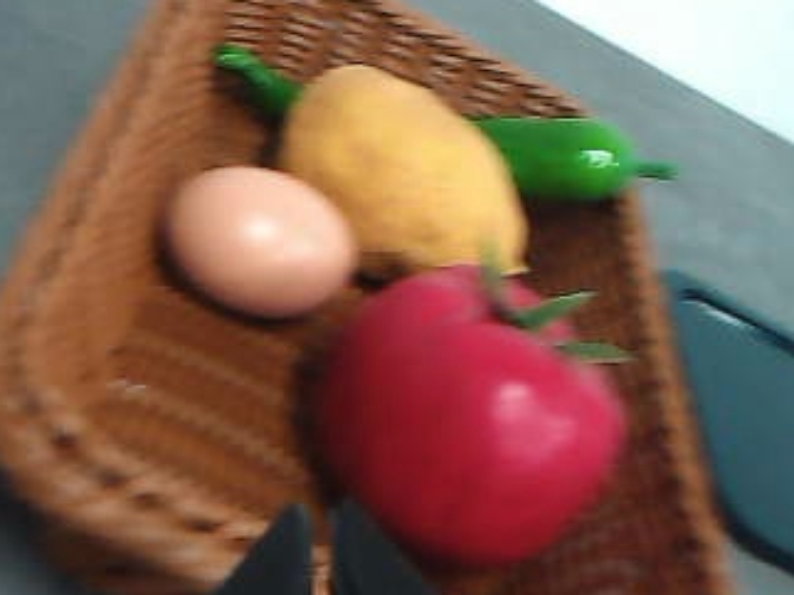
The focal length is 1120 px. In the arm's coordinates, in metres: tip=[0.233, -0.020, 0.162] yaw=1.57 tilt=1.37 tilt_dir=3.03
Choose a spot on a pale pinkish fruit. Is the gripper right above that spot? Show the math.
Pale pinkish fruit: pixel (257, 238)
Spot straight below the gripper: below the image
Error right in the image ≈ 0.021 m
Error up in the image ≈ 0.189 m
Image right, in the arm's axes = (cos(yaw), sin(yaw)) = (cos(1.57), sin(1.57)) = (0.001, 1.000)
Image up, in the arm's axes = (-sin(yaw), cos(yaw)) = (-1.000, 0.001)
Move = error right · image right + error up · image up = 0.021 · (0.001, 1.000) + 0.189 · (-1.000, 0.001) = (-0.189, 0.021) m
New position = tip + move = (0.233, -0.020) + (-0.189, 0.021) = (0.044, 0.001) m
Length of the move = √((-0.189)² + 0.021²) = 0.190 m
Lined up (within 0.02 m)? 0.190 ≥ 0.02, so no
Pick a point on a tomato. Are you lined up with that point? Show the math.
Tomato: pixel (469, 423)
Spot straight below the gripper: below the image
Error right in the image ≈ 0.071 m
Error up in the image ≈ 0.115 m
Image right, in the arm's axes = (cos(yaw), sin(yaw)) = (cos(1.57), sin(1.57)) = (0.001, 1.000)
Image up, in the arm's axes = (-sin(yaw), cos(yaw)) = (-1.000, 0.001)
Move = error right · image right + error up · image up = 0.071 · (0.001, 1.000) + 0.115 · (-1.000, 0.001) = (-0.115, 0.071) m
New position = tip + move = (0.233, -0.020) + (-0.115, 0.071) = (0.118, 0.051) m
Length of the move = √((-0.115)² + 0.071²) = 0.135 m
Lined up (within 0.02 m)? 0.135 ≥ 0.02, so no
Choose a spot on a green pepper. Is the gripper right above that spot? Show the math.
Green pepper: pixel (563, 151)
Spot straight below the gripper: below the image
Error right in the image ≈ 0.129 m
Error up in the image ≈ 0.285 m
Image right, in the arm's axes = (cos(yaw), sin(yaw)) = (cos(1.57), sin(1.57)) = (0.001, 1.000)
Image up, in the arm's axes = (-sin(yaw), cos(yaw)) = (-1.000, 0.001)
Move = error right · image right + error up · image up = 0.129 · (0.001, 1.000) + 0.285 · (-1.000, 0.001) = (-0.285, 0.129) m
New position = tip + move = (0.233, -0.020) + (-0.285, 0.129) = (-0.052, 0.109) m
Length of the move = √((-0.285)² + 0.129²) = 0.313 m
Lined up (within 0.02 m)? 0.313 ≥ 0.02, so no
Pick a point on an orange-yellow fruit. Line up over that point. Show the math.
Orange-yellow fruit: pixel (408, 164)
Spot straight below the gripper: below the image
Error right in the image ≈ 0.062 m
Error up in the image ≈ 0.231 m
Image right, in the arm's axes = (cos(yaw), sin(yaw)) = (cos(1.57), sin(1.57)) = (0.001, 1.000)
Image up, in the arm's axes = (-sin(yaw), cos(yaw)) = (-1.000, 0.001)
Move = error right · image right + error up · image up = 0.062 · (0.001, 1.000) + 0.231 · (-1.000, 0.001) = (-0.231, 0.062) m
New position = tip + move = (0.233, -0.020) + (-0.231, 0.062) = (0.002, 0.042) m
Length of the move = √((-0.231)² + 0.062²) = 0.239 m
Lined up to begin with (within 0.02 m)? 0.239 ≥ 0.02, so no
